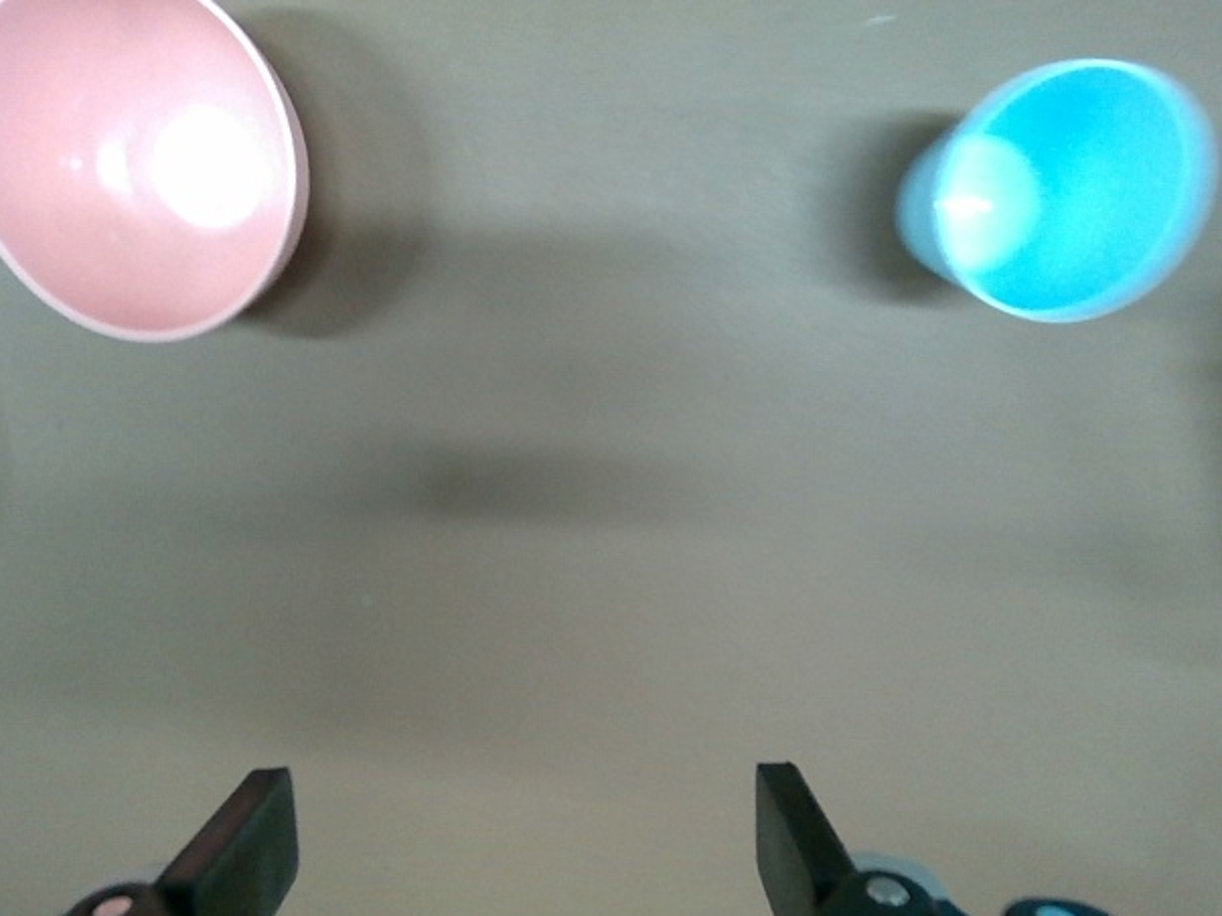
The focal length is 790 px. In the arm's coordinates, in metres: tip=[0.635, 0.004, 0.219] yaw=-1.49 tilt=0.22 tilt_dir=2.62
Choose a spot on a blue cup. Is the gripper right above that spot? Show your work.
Blue cup: pixel (1064, 197)
Where the gripper would land: (611, 477)
Offset right in the picture ≈ 0.175 m
Offset up in the picture ≈ 0.123 m
Picture right, in the arm's axes = (cos(yaw), sin(yaw)) = (cos(-1.49), sin(-1.49)) = (0.081, -0.997)
Picture up, in the arm's axes = (-sin(yaw), cos(yaw)) = (0.997, 0.081)
Move = offset right * picture right + offset up * picture up = 0.175 * (0.081, -0.997) + 0.123 * (0.997, 0.081) = (0.137, -0.165) m
Target = tip + move = (0.635, 0.004) + (0.137, -0.165) = (0.772, -0.161) m
Length of the move = sqrt(0.137^2 + (-0.165)^2) = 0.214 m
Lined up (within 0.02 m)? 0.214 >= 0.02, so no
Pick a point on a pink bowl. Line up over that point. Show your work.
Pink bowl: pixel (132, 146)
Where the gripper would land: (611, 477)
Offset right in the picture ≈ -0.210 m
Offset up in the picture ≈ 0.152 m
Picture right, in the arm's axes = (cos(yaw), sin(yaw)) = (cos(-1.49), sin(-1.49)) = (0.081, -0.997)
Picture up, in the arm's axes = (-sin(yaw), cos(yaw)) = (0.997, 0.081)
Move = offset right * picture right + offset up * picture up = -0.210 * (0.081, -0.997) + 0.152 * (0.997, 0.081) = (0.135, 0.222) m
Target = tip + move = (0.635, 0.004) + (0.135, 0.222) = (0.770, 0.226) m
Length of the move = sqrt(0.135^2 + 0.222^2) = 0.260 m
Already lined up (within 0.02 m)? 0.260 >= 0.02, so no
